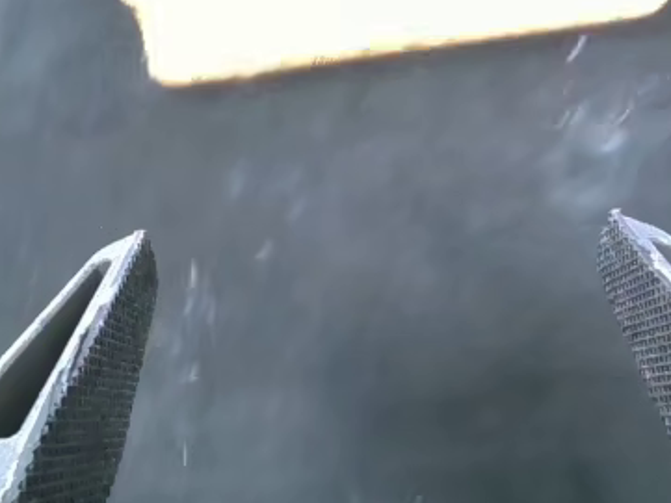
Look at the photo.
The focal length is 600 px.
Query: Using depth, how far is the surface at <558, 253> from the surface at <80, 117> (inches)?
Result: 13.0 inches
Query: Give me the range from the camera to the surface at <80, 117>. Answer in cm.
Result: 42.1 centimetres
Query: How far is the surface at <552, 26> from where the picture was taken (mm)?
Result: 449 millimetres
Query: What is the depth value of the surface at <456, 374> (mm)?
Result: 298 millimetres
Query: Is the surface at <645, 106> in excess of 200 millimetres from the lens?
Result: Yes
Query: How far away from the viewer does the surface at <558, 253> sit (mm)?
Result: 336 millimetres
